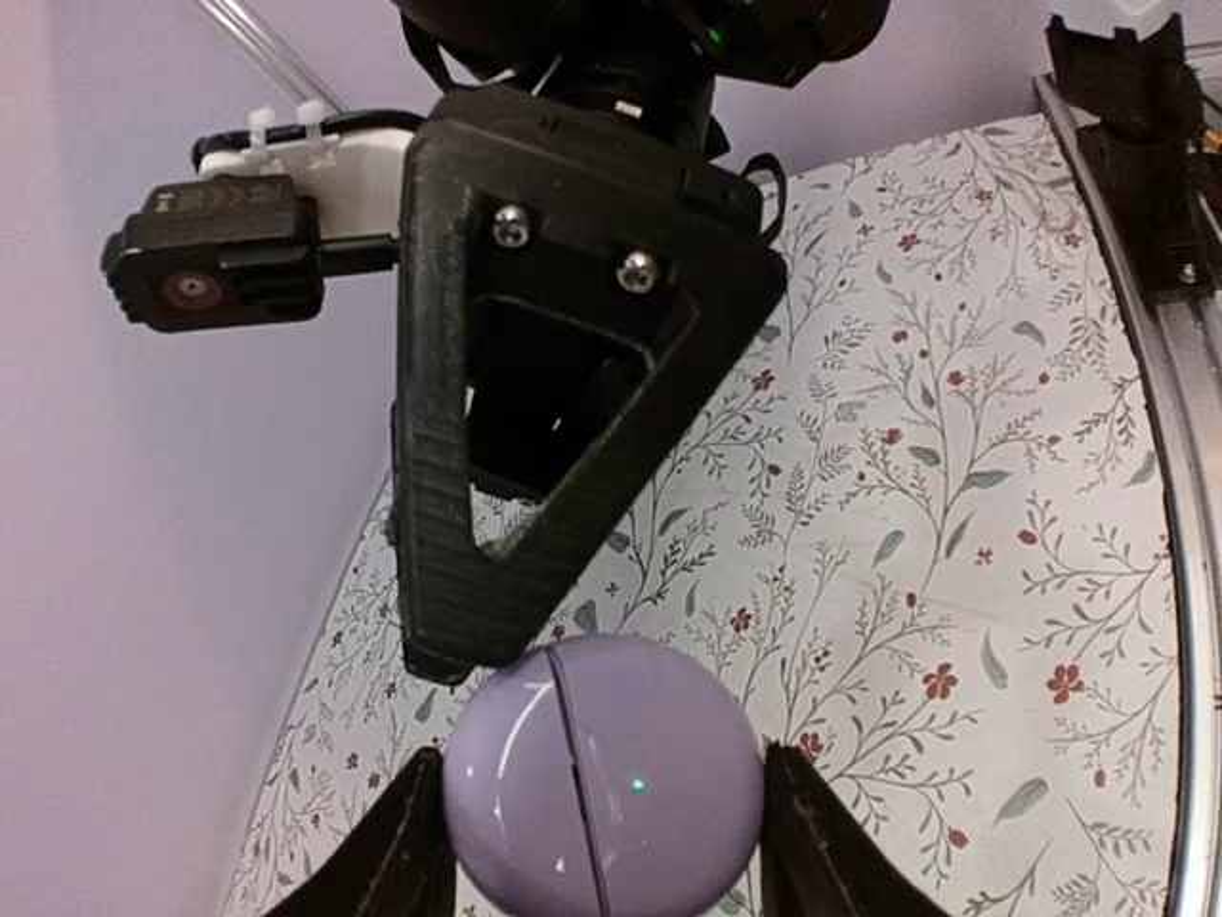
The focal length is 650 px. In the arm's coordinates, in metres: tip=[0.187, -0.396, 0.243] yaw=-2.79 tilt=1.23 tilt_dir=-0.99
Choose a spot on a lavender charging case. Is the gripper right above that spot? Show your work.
Lavender charging case: at (604, 763)
Spot straight below the gripper: (607, 779)
Offset right in the picture ≈ 0.008 m
Offset up in the picture ≈ -0.001 m
Picture right, in the arm's axes = (cos(yaw), sin(yaw)) = (cos(-2.79), sin(-2.79)) = (-0.939, -0.344)
Picture up, in the arm's axes = (-sin(yaw), cos(yaw)) = (0.344, -0.939)
Move = offset right × picture right + offset up × picture up = 0.008 × (-0.939, -0.344) + (-0.001) × (0.344, -0.939) = (-0.008, -0.002) m
Target = tip + move = (0.187, -0.396) + (-0.008, -0.002) = (0.179, -0.398) m
Distance to move = √((-0.008)² + (-0.002)²) = 0.008 m
Lined up (within 0.02 m)? 0.008 < 0.02, so yes
